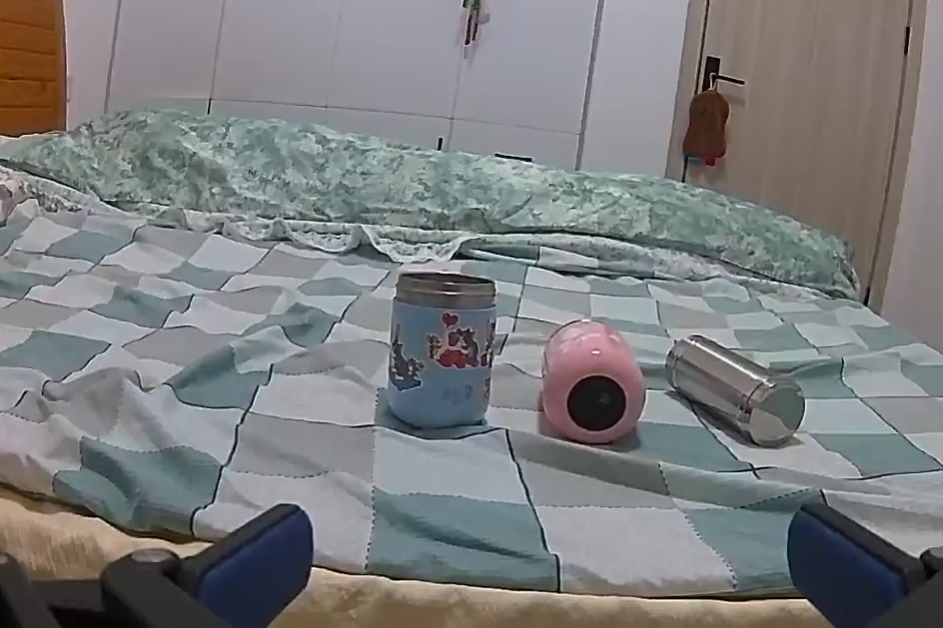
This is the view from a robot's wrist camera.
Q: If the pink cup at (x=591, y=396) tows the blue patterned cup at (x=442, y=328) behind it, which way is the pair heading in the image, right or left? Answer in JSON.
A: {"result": "right"}
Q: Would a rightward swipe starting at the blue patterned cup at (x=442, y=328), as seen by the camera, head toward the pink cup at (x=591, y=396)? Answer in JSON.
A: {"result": "yes"}
